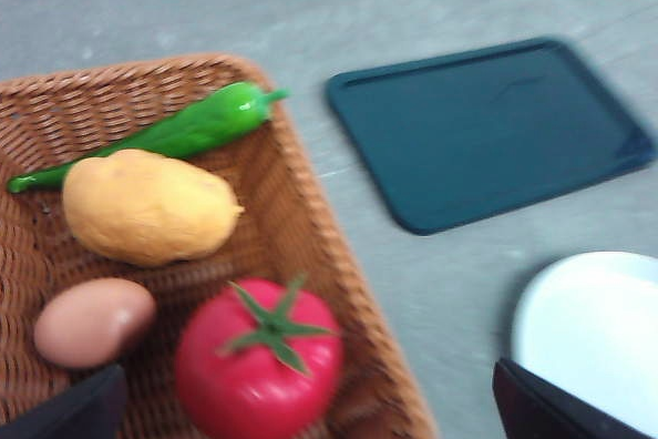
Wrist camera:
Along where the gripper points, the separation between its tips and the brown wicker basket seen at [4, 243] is six inches.
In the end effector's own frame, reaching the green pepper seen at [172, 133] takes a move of three inches to the left, one inch up and nine inches forward.
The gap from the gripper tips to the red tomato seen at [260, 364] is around four inches.
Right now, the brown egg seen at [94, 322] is seven inches from the gripper tips.
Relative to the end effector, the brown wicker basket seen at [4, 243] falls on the left.
